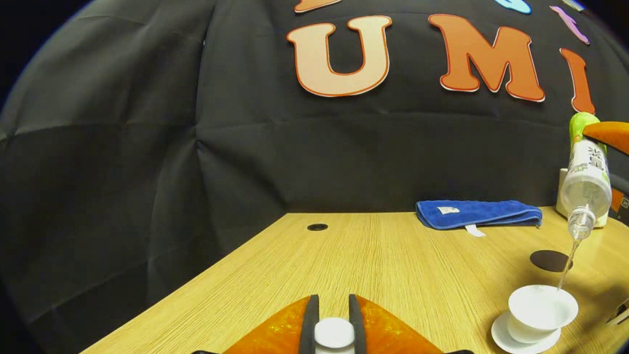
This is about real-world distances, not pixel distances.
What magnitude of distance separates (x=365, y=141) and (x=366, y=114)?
3.49 inches

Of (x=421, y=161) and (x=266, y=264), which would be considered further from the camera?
(x=421, y=161)

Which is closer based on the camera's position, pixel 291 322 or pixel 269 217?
pixel 291 322

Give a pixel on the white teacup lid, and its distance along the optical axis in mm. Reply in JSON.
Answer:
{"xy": [334, 352], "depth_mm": 81}

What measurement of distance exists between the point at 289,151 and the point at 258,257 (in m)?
0.39

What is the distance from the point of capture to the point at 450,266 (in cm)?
32.3

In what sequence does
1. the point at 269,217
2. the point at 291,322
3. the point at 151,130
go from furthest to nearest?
the point at 269,217, the point at 151,130, the point at 291,322

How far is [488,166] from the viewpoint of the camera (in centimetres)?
53.9

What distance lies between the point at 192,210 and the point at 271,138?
343 mm

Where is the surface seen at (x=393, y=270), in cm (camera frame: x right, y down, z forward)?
(13.2, 17.6, 34.4)

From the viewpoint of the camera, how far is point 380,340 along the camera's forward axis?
0.08m

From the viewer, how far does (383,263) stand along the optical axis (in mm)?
376

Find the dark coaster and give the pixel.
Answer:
(550, 260)

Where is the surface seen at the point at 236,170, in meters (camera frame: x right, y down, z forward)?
(-0.247, -0.029, 0.707)

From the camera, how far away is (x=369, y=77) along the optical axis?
0.59 metres

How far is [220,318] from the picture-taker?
0.727 feet

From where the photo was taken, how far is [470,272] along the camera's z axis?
0.951 feet

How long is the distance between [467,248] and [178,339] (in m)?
0.52

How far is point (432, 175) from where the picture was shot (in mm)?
611
